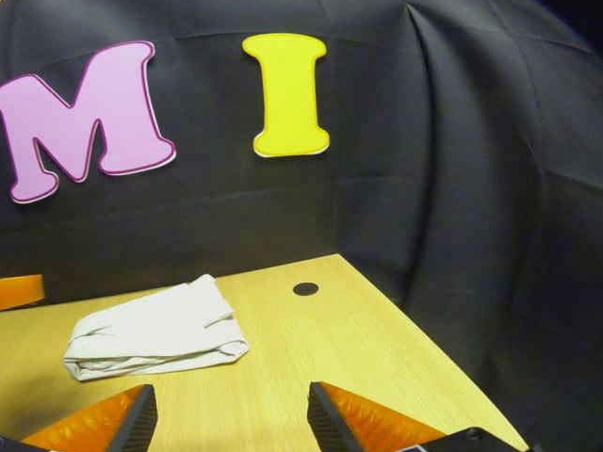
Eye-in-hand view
Where along the depth axis is the point at (158, 323), counting from the camera in cm? 43.0 cm.
Where along the depth axis is the point at (258, 375), counting from the camera in cm? 37.5 cm.
Where along the depth axis is the point at (400, 120), counting from the camera in cm? 63.8 cm.
